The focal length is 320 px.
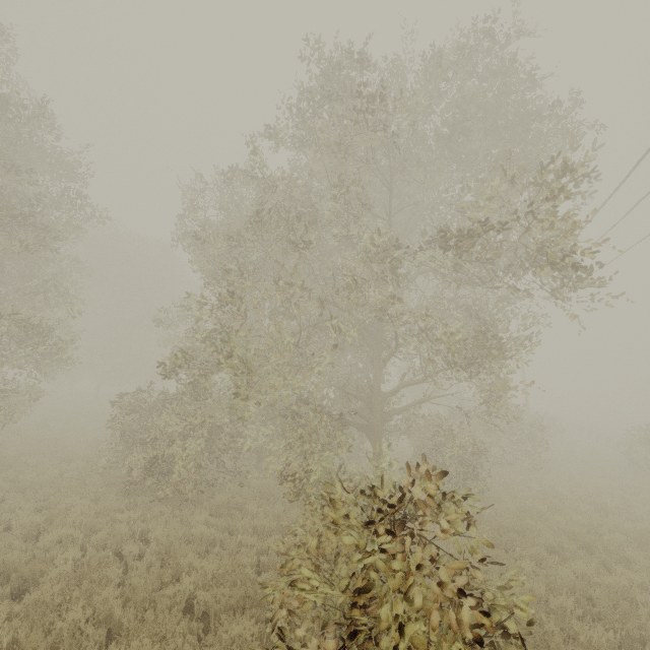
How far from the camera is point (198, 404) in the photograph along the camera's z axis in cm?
1068

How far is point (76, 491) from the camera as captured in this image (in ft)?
32.3

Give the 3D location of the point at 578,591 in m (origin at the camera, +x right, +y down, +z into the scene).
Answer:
(5.51, 5.80, 7.07)

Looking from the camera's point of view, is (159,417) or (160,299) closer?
(159,417)

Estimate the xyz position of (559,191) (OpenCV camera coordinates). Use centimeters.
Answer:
(385, -220, 534)

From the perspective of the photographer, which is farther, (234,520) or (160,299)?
(160,299)

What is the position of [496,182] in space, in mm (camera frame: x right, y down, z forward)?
(3221, -2686, 6117)

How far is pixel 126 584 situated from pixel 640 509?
55.7ft

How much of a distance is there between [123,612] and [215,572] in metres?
1.62

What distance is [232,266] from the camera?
10211 mm

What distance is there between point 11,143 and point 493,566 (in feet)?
62.6

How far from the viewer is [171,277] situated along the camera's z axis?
101 ft

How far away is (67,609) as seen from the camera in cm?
598

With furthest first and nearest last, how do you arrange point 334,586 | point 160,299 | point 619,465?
point 160,299
point 619,465
point 334,586

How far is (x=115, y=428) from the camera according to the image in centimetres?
1188

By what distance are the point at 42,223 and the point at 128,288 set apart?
1936cm

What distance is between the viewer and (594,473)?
16.9 metres

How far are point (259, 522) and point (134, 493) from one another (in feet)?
15.2

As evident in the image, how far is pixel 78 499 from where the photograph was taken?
30.8 feet

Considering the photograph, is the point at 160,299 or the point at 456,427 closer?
the point at 456,427

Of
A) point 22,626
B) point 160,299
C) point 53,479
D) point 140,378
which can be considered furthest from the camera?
point 160,299

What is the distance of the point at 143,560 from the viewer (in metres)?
7.33
